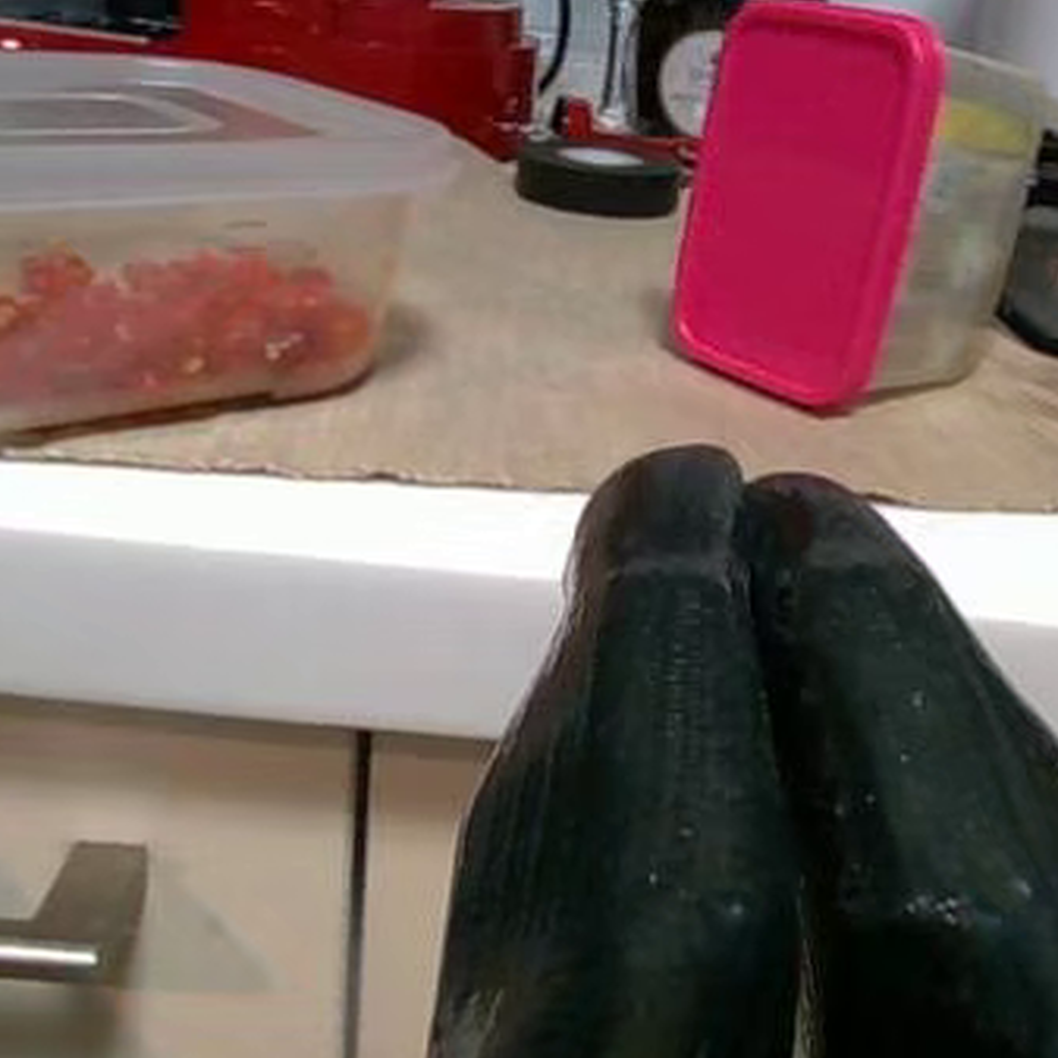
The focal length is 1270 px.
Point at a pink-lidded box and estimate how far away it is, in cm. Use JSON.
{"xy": [864, 167], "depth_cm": 29.4}
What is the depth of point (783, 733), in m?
0.070
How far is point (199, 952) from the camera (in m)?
0.268
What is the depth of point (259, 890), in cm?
26.3
